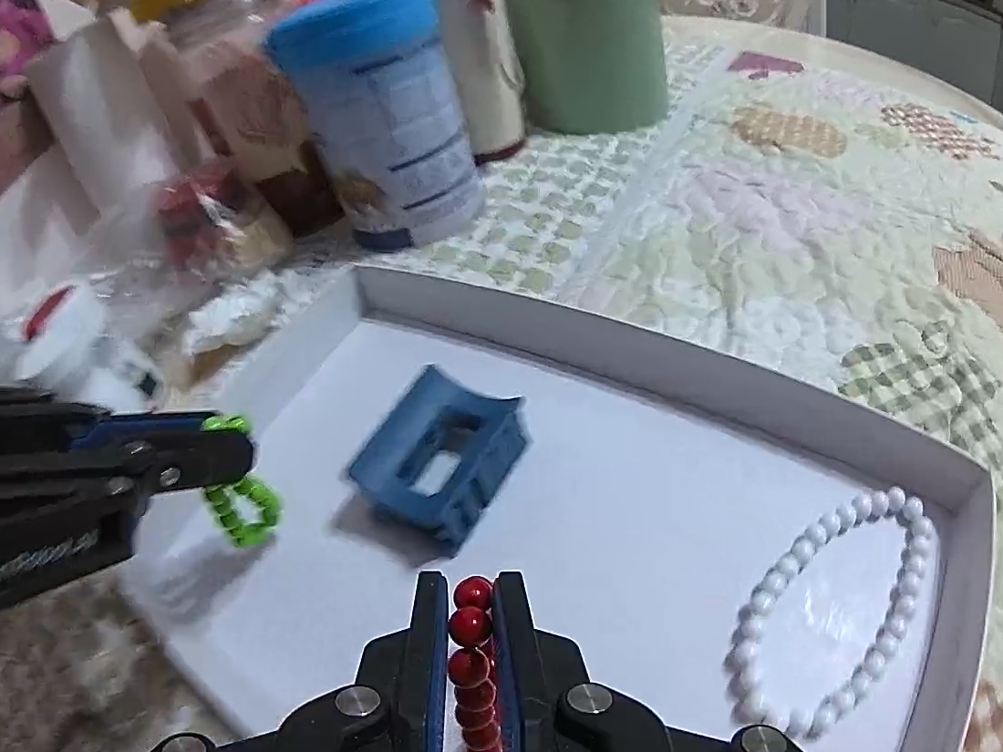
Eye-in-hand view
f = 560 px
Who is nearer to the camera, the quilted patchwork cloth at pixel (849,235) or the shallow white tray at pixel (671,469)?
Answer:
the shallow white tray
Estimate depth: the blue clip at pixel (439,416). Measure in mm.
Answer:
235 mm
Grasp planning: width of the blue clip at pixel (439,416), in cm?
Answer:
5.3 cm
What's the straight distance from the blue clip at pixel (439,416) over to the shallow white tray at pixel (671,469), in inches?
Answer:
3.9 in
